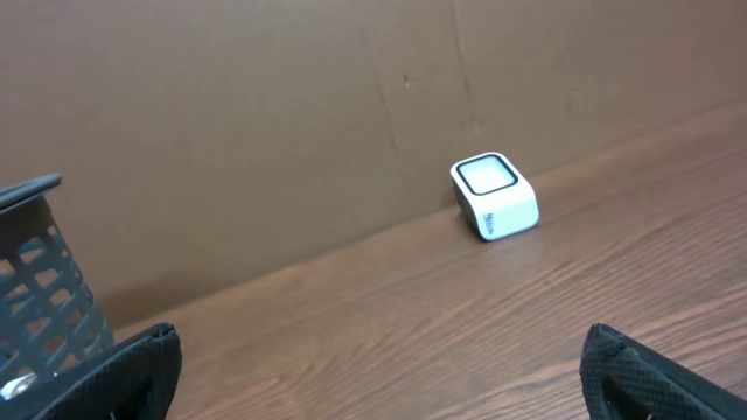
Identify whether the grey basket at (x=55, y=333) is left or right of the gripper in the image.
left

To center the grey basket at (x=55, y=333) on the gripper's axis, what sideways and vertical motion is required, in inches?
left by 9.9 in and down by 5.7 in

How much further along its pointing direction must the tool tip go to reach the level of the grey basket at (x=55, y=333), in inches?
about 6.0 in

